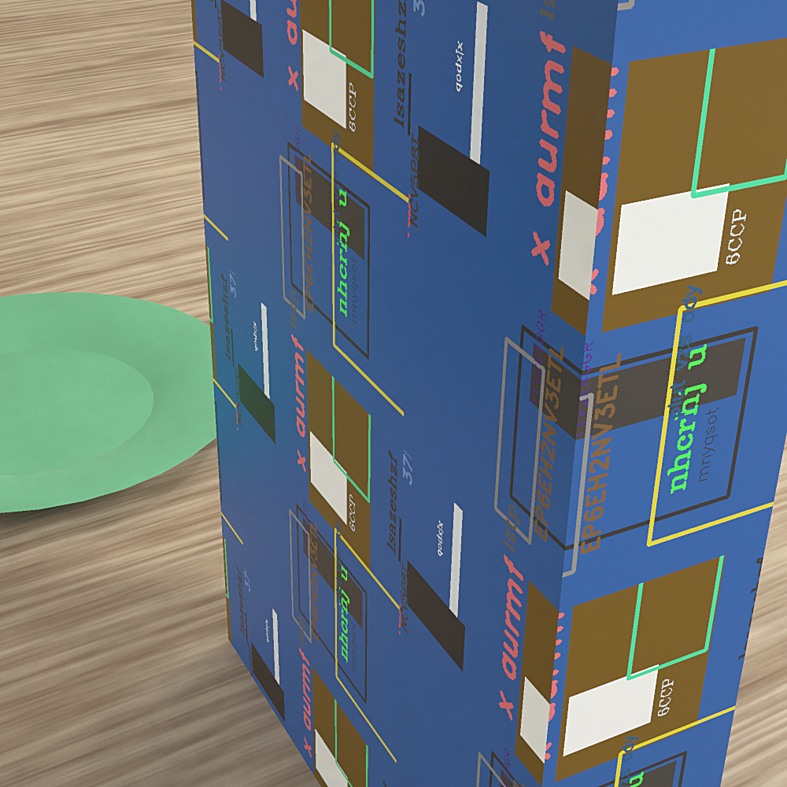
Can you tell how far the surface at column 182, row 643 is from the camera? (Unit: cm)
Relative to the camera, the surface at column 182, row 643 sits at a depth of 49.3 cm.
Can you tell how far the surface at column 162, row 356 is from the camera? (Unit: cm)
Relative to the camera, the surface at column 162, row 356 sits at a depth of 65.7 cm.
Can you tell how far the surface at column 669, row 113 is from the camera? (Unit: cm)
Relative to the camera, the surface at column 669, row 113 sits at a depth of 22.4 cm.
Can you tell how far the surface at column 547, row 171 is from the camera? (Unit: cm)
Relative to the camera, the surface at column 547, row 171 sits at a depth of 23.7 cm.
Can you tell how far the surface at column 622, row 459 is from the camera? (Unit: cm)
Relative to the camera, the surface at column 622, row 459 sits at a depth of 25.7 cm.
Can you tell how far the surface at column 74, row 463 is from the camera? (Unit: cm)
Relative to the camera, the surface at column 74, row 463 sits at a depth of 58.5 cm.
